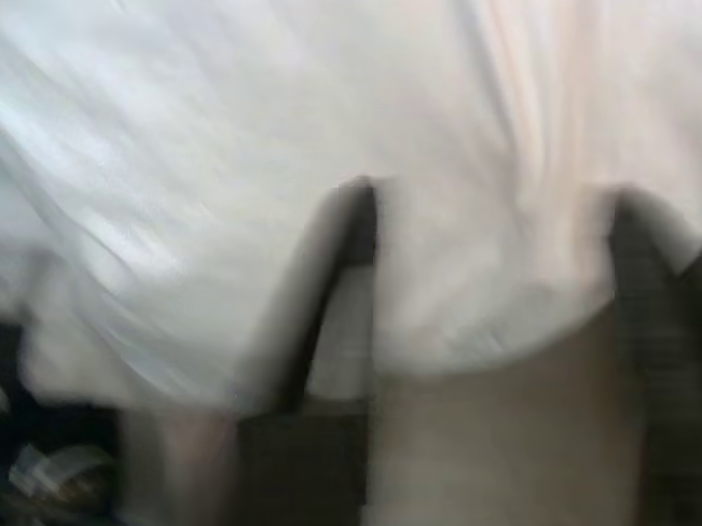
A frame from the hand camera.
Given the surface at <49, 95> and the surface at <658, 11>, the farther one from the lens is the surface at <49, 95>.
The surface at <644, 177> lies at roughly 264 millimetres from the camera.
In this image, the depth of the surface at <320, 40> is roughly 246 millimetres.
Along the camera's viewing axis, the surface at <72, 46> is 270 millimetres out.
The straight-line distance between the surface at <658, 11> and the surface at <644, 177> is 65 millimetres.
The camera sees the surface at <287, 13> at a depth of 242 millimetres.
